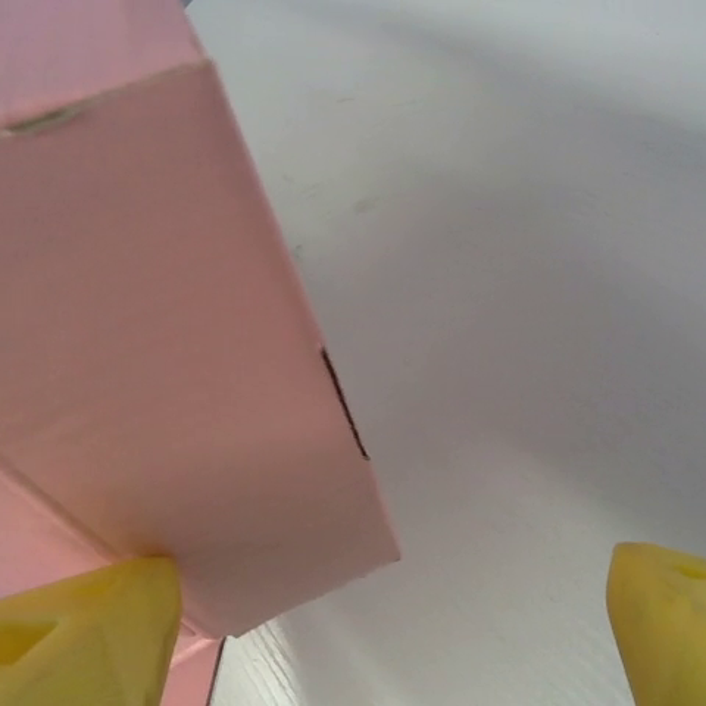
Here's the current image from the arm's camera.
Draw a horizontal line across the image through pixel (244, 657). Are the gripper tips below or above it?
above

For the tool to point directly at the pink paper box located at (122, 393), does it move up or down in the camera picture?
up

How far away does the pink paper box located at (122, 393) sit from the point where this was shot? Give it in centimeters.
7.1

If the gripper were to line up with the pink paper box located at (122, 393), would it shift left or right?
left

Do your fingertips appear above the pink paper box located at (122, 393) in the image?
no

